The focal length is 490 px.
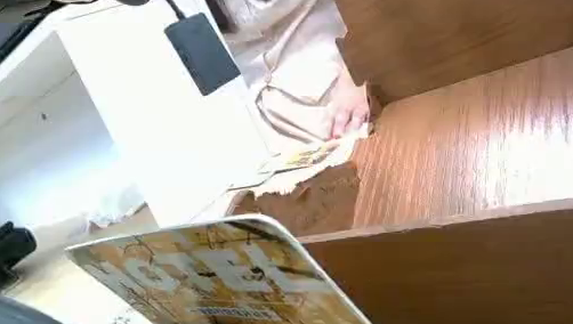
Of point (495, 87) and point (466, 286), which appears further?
point (495, 87)

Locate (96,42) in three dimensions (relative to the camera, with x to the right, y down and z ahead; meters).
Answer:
(-0.182, -0.114, 0.447)

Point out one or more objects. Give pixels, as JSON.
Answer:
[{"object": "yellow printed card", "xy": [242, 294]}]

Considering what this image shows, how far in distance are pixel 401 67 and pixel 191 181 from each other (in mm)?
336

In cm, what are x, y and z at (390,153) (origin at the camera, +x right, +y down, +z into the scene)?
(3.9, -0.4, 19.4)

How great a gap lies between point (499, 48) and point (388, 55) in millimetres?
41

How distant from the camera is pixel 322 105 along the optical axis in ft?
2.451

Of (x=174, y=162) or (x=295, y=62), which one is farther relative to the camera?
(x=295, y=62)

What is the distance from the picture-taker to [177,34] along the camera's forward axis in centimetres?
40.2

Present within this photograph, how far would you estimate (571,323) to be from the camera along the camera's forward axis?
0.089m

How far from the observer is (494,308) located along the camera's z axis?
0.095 m

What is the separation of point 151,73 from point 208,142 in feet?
0.316

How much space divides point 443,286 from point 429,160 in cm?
8.7

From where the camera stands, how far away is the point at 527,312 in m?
0.092

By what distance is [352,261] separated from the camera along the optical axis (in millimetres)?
105

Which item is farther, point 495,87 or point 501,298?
point 495,87

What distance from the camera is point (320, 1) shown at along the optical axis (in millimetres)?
781

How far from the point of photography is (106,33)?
457 mm
